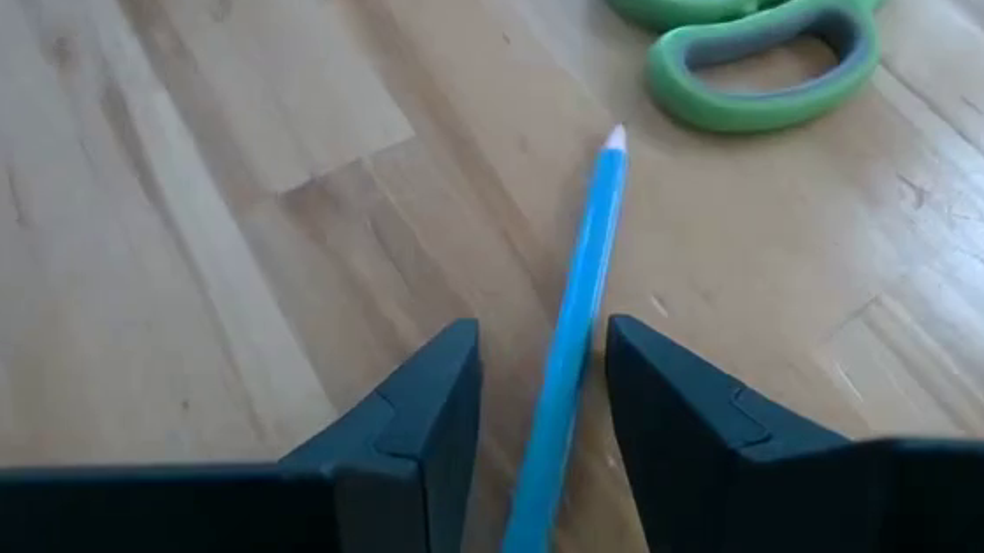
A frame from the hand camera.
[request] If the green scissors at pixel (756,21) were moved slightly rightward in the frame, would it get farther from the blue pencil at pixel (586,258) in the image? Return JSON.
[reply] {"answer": "yes"}
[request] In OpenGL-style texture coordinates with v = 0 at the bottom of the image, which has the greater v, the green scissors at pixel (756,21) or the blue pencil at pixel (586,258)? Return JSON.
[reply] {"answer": "the green scissors"}
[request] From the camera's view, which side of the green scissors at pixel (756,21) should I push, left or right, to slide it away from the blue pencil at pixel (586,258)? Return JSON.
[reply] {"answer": "left"}
